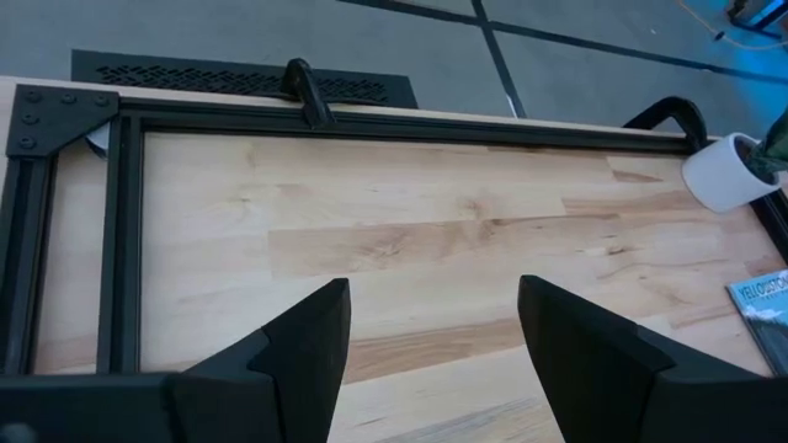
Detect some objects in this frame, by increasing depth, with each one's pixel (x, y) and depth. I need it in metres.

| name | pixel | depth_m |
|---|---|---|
| black metal frame | [28, 188] | 0.271 |
| white plant pot | [715, 175] | 0.572 |
| black perforated metal tray | [88, 67] | 0.619 |

